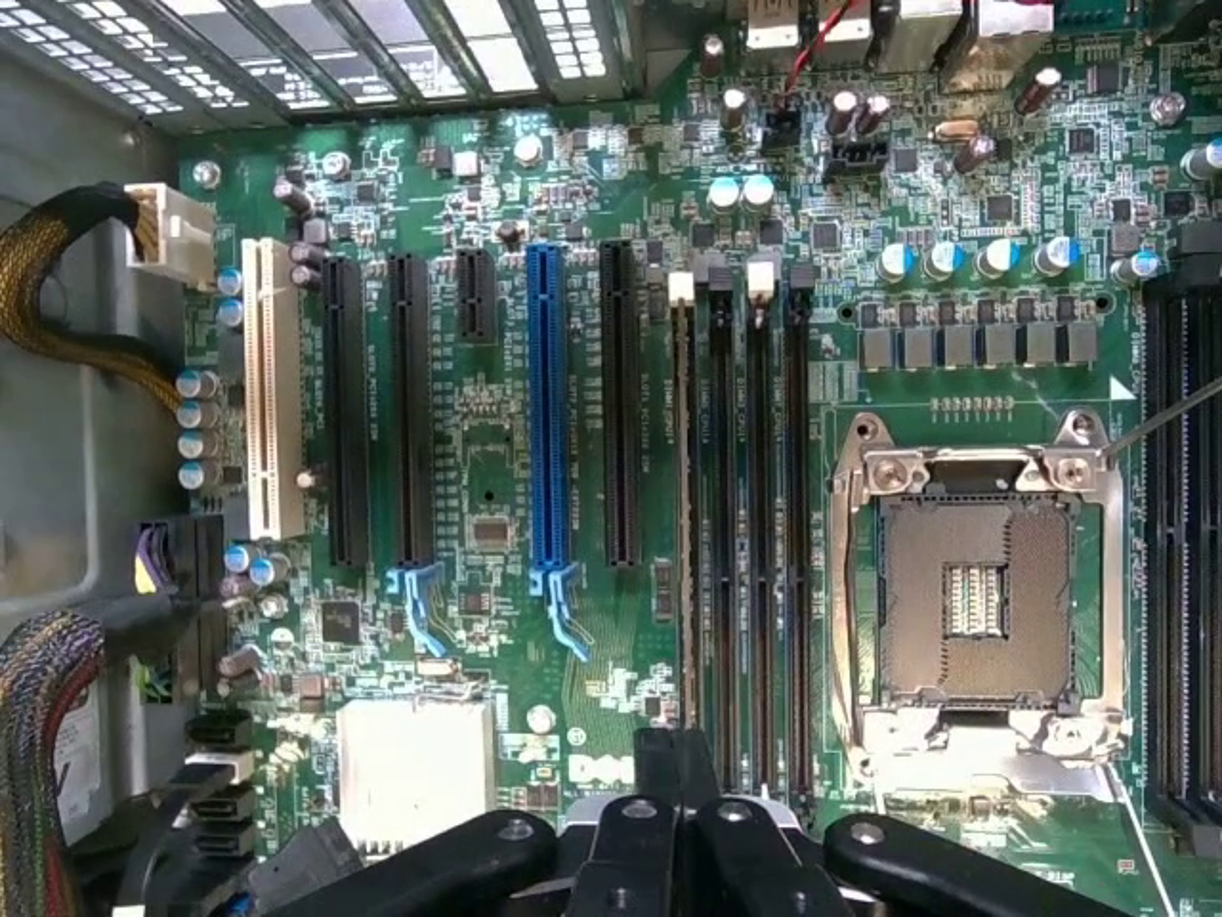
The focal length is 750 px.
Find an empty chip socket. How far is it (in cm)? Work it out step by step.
Position in the image: (984, 595)
Edge pixels: (976, 499), (976, 707)
Span in the image = 707 - 499 = 208 px
Real span ≈ 5.7 cm
Distance = focal length * real span / span in the image = 750 * 5.7 / 208 = 20.6 cm
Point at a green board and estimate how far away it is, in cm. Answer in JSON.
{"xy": [480, 480], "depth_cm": 22.2}
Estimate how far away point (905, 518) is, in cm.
20.6
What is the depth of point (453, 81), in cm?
20.5
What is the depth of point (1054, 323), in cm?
19.7
